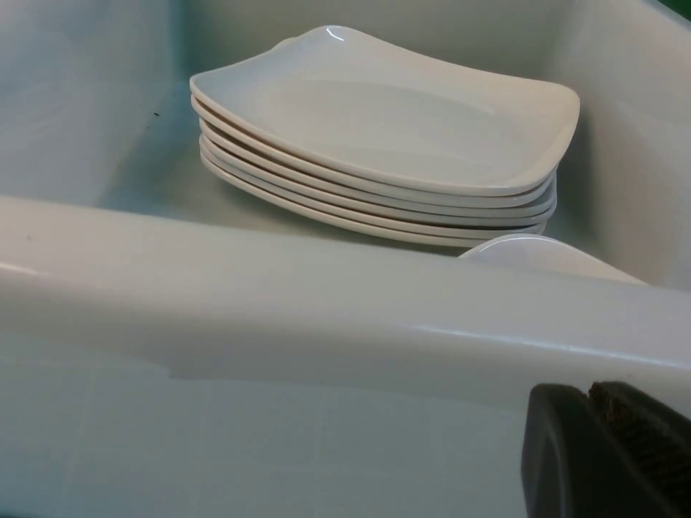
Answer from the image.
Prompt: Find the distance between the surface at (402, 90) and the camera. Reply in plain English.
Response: The surface at (402, 90) sits 0.520 m from the camera.

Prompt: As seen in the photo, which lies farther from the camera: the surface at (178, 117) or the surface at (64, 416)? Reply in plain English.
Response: Of the pair the surface at (178, 117) and the surface at (64, 416), the one farther out is the surface at (178, 117).

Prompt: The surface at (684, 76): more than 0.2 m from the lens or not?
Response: Yes.

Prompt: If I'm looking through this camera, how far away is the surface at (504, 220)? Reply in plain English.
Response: In camera coordinates, the surface at (504, 220) has a depth of 0.389 m.

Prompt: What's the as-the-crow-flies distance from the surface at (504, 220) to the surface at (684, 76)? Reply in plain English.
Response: The distance of the surface at (504, 220) from the surface at (684, 76) is about 0.142 m.

